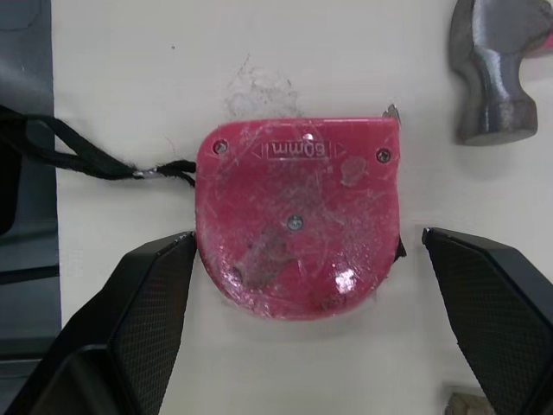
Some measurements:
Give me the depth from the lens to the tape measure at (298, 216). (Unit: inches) 3.6
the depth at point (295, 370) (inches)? 4.1
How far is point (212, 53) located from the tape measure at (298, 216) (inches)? 2.4
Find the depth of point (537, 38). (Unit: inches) 4.0
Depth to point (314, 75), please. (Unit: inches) 4.3
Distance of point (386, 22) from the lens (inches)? 4.3
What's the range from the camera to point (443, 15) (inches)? 4.3
